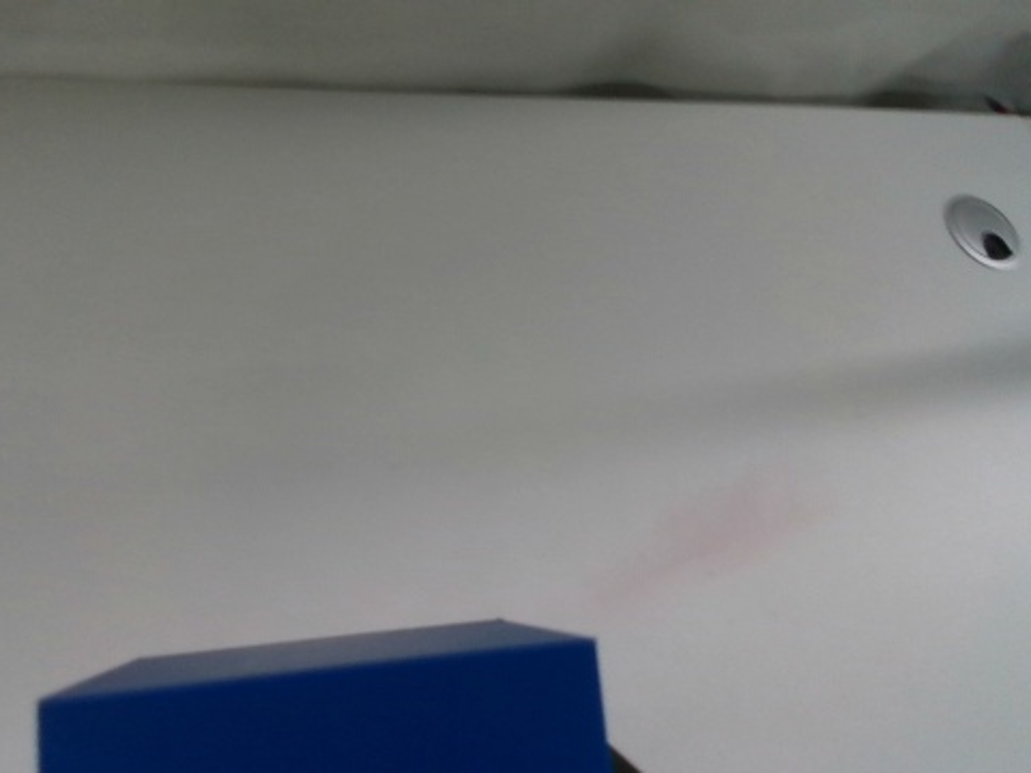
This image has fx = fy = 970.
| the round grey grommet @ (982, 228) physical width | 3.9 centimetres |
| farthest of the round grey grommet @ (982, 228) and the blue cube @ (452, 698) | the round grey grommet |
